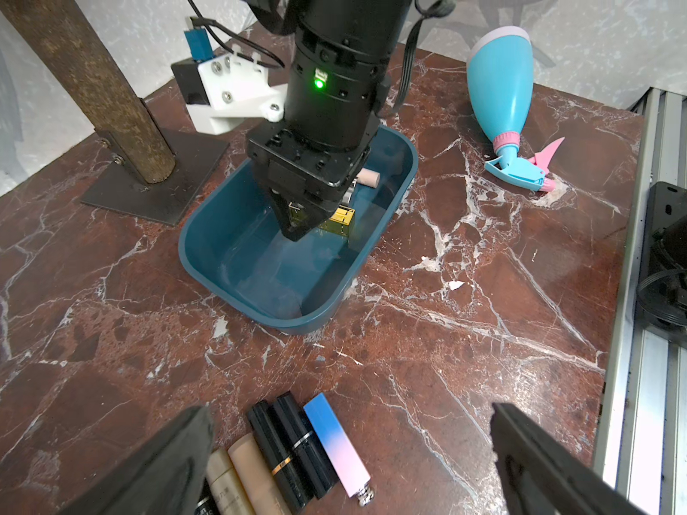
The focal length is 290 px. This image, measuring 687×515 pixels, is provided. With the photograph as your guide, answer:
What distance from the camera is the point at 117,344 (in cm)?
29.1

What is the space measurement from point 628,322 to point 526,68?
30.8 centimetres

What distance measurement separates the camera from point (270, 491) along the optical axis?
22.1 centimetres

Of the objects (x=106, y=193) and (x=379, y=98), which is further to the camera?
(x=106, y=193)

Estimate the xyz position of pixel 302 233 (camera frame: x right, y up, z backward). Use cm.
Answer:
(-3.7, 2.0, -26.0)

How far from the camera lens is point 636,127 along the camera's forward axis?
0.414 meters

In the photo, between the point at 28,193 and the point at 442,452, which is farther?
the point at 28,193

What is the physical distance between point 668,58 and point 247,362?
27.87 inches

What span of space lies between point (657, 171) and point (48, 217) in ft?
2.587

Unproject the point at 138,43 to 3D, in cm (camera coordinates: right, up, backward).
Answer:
(-33.6, 33.0, -47.7)

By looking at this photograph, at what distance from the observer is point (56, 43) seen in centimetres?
25.0

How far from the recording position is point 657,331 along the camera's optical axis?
0.896ft

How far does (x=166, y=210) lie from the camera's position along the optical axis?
366 mm

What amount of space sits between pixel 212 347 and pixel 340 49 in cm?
26.3

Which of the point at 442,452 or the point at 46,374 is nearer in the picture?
the point at 442,452

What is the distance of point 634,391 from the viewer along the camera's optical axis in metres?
0.254

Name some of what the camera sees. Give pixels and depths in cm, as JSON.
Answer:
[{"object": "storage box", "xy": [250, 263], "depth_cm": 32.6}, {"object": "blue spray bottle", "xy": [504, 88], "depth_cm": 37.1}, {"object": "blue-to-pink lipstick", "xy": [335, 446], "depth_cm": 23.0}]

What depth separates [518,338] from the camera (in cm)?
28.0
